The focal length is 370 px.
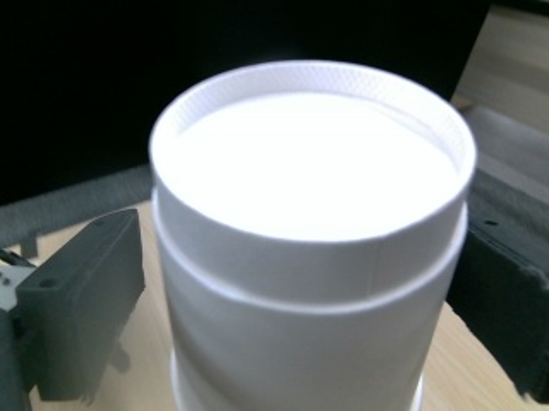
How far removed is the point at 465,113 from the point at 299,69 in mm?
2261

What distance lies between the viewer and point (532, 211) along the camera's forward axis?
4.966 feet

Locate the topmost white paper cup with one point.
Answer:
(313, 257)

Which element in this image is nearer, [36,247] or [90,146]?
[36,247]

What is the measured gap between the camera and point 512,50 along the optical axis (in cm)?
144.8

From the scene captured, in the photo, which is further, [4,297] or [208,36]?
[208,36]

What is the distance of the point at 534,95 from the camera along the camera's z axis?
4.688 feet

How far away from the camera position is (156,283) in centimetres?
43.6

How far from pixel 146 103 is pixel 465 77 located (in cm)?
133.1

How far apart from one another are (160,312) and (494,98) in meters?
1.629

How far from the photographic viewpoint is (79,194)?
1.629m

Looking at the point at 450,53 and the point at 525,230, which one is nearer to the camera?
the point at 450,53

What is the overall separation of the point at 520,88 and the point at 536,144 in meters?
0.515

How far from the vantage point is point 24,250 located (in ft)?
1.559

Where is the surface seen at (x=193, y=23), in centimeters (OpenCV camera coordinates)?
(-22.0, -49.4, 99.2)

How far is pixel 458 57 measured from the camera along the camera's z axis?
1263mm

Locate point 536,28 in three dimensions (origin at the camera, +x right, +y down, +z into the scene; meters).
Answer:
(0.926, -0.631, 1.362)

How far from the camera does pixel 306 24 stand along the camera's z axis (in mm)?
1060
